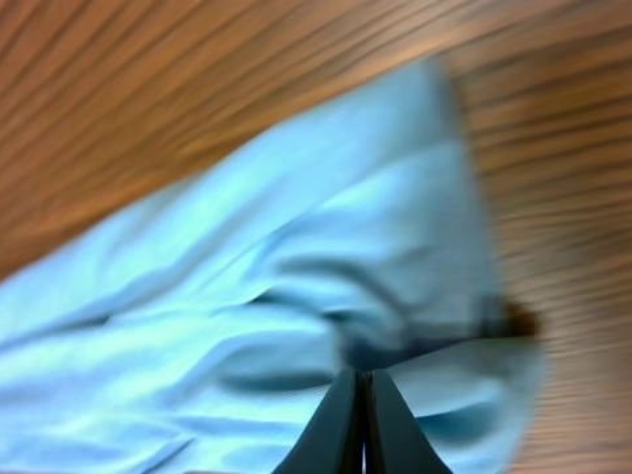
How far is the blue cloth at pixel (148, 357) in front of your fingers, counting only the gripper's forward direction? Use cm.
About 9.8 centimeters.
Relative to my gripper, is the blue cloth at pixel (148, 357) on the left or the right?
Left.
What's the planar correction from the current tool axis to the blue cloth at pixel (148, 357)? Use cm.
10.9 centimeters to the left / 7.5 centimeters down.
